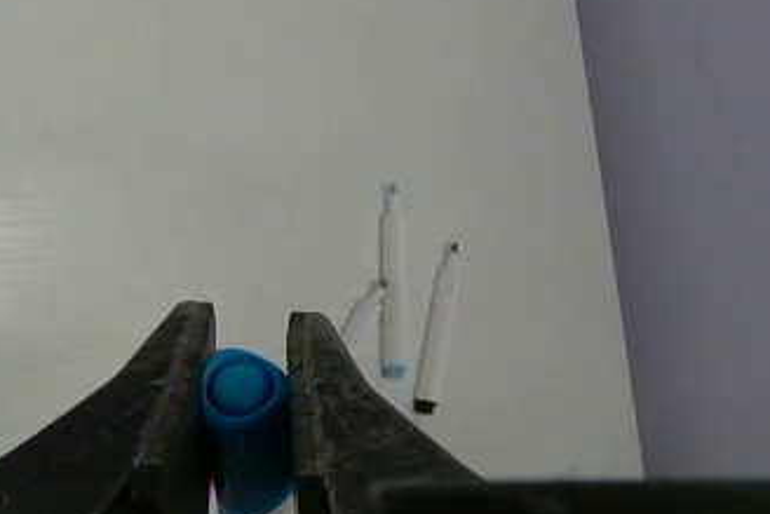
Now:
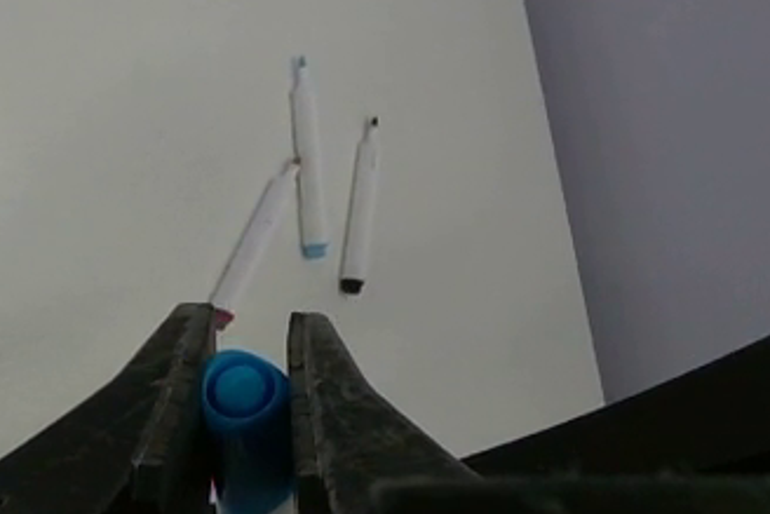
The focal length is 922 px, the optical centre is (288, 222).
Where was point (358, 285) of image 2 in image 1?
[430, 406]
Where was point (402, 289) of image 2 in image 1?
[472, 414]
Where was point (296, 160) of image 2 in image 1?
[382, 283]
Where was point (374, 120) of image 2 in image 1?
[453, 246]
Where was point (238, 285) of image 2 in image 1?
hidden
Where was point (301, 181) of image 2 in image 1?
[385, 304]
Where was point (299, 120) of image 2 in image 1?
[387, 246]
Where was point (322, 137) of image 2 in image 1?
[407, 262]
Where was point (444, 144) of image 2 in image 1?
[516, 272]
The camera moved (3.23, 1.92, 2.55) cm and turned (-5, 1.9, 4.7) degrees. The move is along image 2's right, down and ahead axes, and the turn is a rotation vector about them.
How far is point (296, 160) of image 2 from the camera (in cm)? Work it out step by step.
Same point in image 1: (382, 283)
Lens distortion: small
Without the rotation = (382, 283) rotated by (5, -1.9, -4.7) degrees = (352, 196)
Shift in x = 352 − 296 = 56 px
Pixels from centre = 352 − 288 = 64 px
Depth = (focal length × move right − pixels from centre × move ahead) ÷ shift = (922 × 3.23 − 64 × 2.55) ÷ 56 = (2978.06 − 163.2) ÷ 56 = 2814.86 ÷ 56 = 50.3 cm
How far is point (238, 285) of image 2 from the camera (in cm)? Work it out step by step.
Same point in image 1: hidden, so can't triangulate
Estimated depth ≈ 45.1 cm
